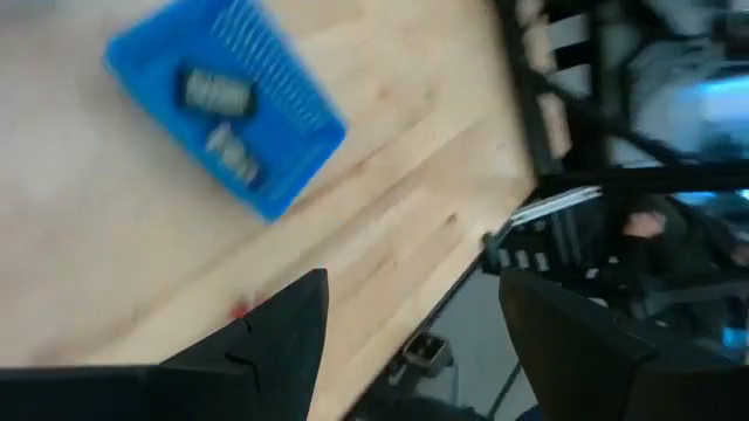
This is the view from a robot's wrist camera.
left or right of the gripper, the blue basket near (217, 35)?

left

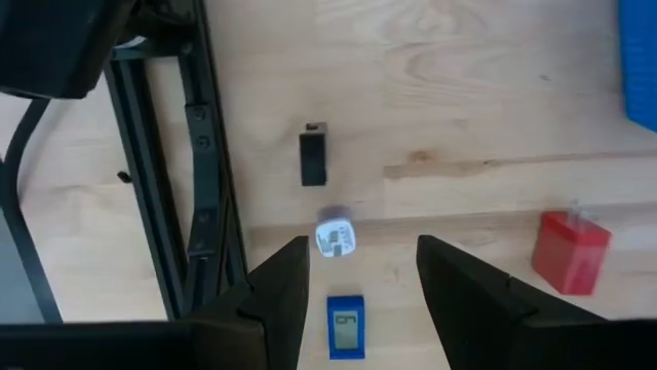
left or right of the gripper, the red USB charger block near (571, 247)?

right

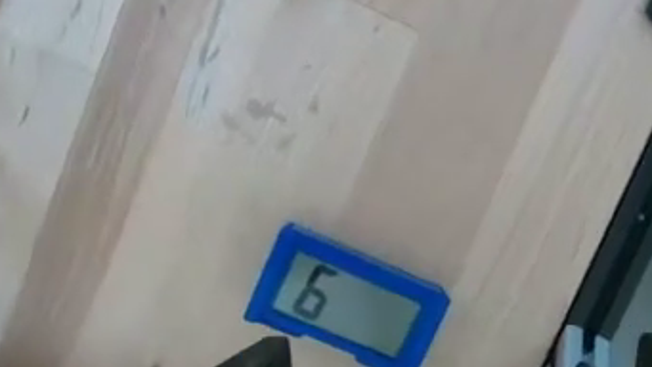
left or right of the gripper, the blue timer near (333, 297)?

left

